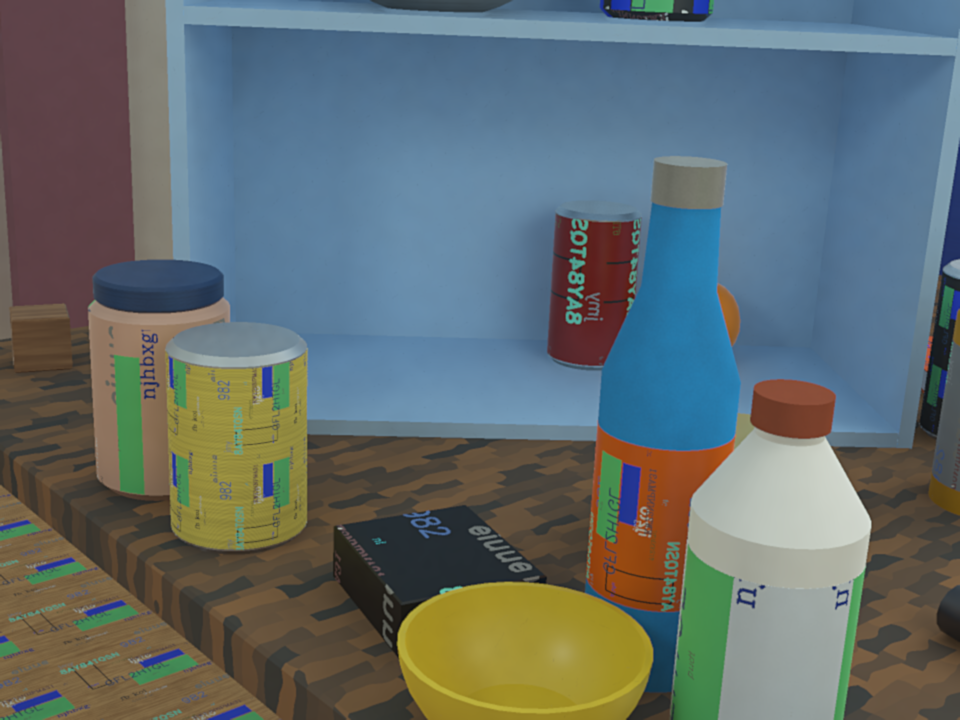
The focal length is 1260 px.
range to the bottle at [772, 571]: 45.6 cm.
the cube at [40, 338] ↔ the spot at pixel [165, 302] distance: 28.8 cm.
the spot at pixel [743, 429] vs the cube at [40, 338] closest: The spot at pixel [743, 429].
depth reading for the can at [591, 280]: 95.0 cm.
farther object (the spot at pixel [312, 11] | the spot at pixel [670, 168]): The spot at pixel [312, 11].
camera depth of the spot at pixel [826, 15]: 98.2 cm.
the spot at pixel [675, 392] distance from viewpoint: 52.0 cm.
